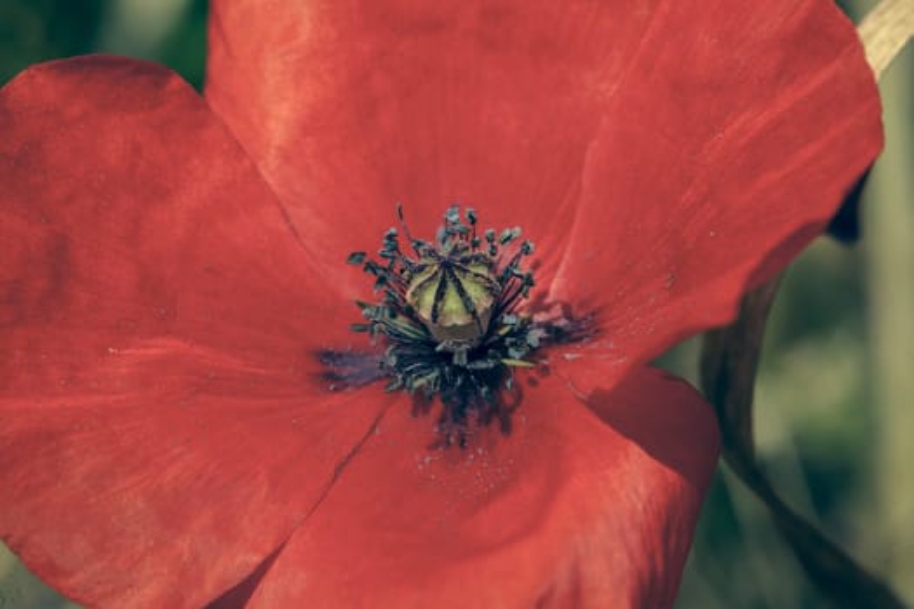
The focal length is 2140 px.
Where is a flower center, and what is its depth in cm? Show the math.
Pixel: (451, 314)
Endpoints: (446, 211), (481, 421)
Apparent span = sqrt((481 - 446)^2 + (421 - 211)^2) = 213 px
Real span: about 1.9 cm
Depth = focal length * real span / apparent span = 2140 * 1.9 / 213 = 19.1 cm
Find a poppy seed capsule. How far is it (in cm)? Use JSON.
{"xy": [453, 300], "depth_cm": 18.5}
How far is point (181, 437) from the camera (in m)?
0.175
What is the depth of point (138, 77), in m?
0.180
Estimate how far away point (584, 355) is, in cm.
18.1
